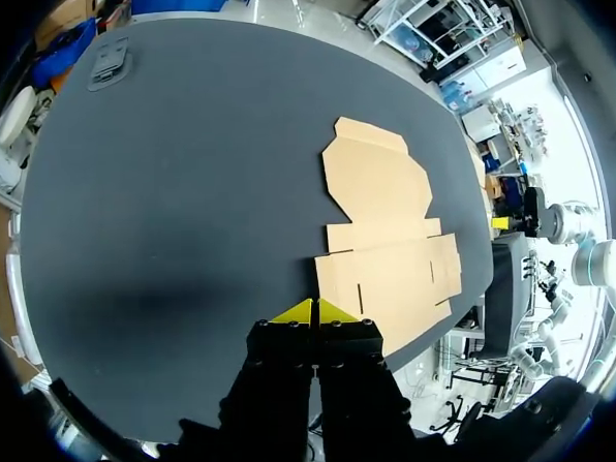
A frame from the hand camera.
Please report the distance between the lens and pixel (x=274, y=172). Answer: approximately 0.259 meters
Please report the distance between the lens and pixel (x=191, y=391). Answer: approximately 0.170 meters
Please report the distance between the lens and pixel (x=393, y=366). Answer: approximately 0.298 meters
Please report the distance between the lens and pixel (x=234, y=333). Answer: approximately 0.208 meters
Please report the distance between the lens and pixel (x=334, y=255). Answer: approximately 0.275 meters
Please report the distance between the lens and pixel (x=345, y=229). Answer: approximately 0.291 meters
